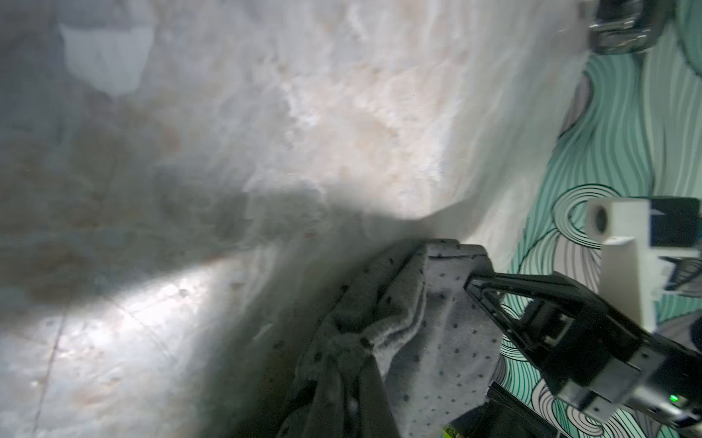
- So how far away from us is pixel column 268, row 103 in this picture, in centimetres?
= 8.7
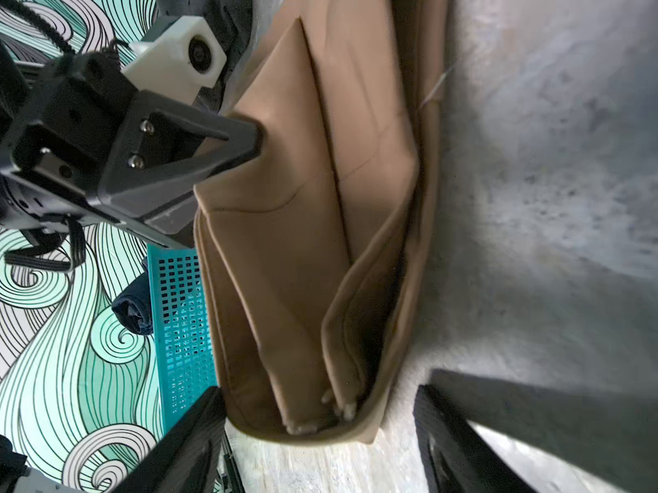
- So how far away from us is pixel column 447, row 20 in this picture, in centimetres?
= 7.9
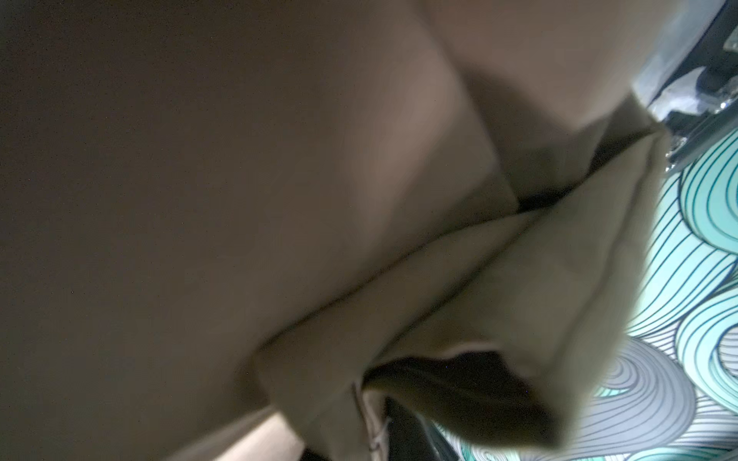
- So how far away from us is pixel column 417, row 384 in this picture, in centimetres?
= 6.3
